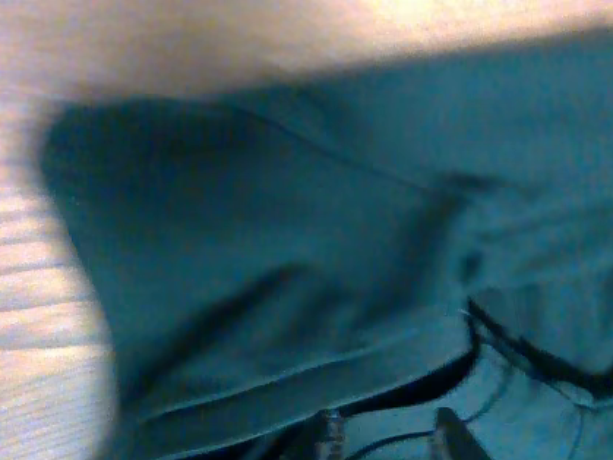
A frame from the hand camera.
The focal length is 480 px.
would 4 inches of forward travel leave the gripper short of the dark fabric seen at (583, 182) yes
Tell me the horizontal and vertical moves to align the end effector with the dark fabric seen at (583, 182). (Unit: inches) right by 3.9 inches; up by 0.3 inches
